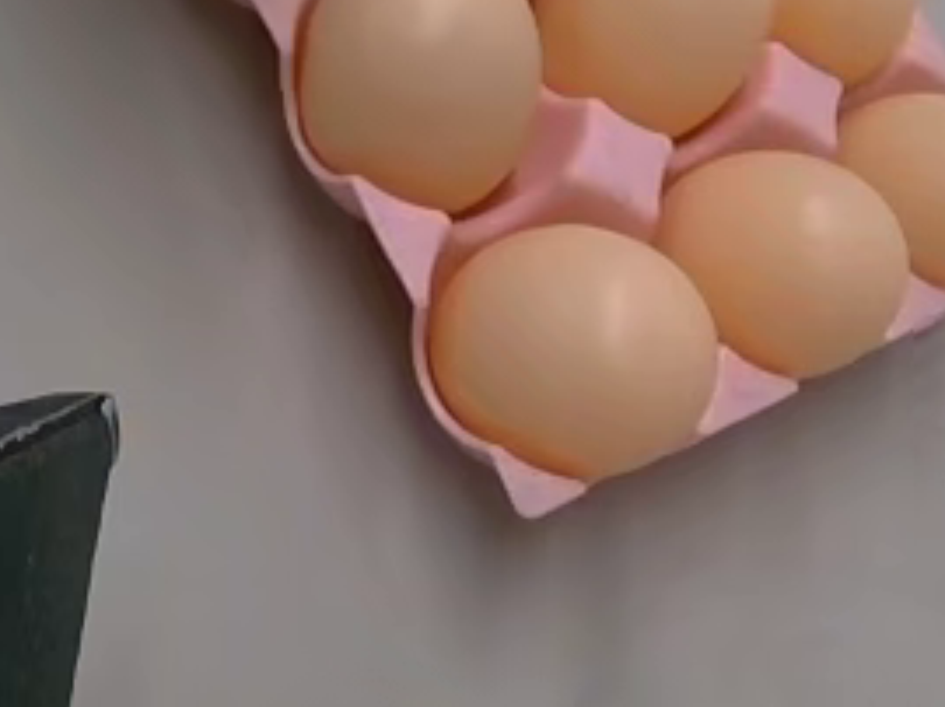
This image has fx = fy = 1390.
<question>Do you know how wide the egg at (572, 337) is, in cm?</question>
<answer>4.2</answer>
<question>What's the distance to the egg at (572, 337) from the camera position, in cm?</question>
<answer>19.7</answer>
